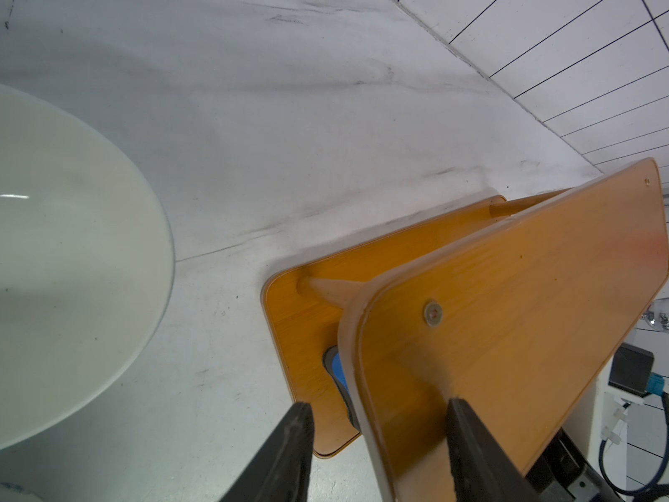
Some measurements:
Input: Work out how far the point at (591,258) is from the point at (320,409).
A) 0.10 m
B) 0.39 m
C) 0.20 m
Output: C
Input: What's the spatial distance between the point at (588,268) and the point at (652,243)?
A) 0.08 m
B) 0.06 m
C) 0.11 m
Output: C
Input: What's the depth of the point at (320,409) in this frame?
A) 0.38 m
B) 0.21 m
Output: B
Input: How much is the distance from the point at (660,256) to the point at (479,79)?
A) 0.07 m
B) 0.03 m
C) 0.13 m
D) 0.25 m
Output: D
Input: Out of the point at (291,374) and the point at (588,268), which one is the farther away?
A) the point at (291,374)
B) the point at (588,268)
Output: A
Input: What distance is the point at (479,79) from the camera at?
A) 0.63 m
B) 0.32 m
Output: B
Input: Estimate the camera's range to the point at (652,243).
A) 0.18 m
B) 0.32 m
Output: A
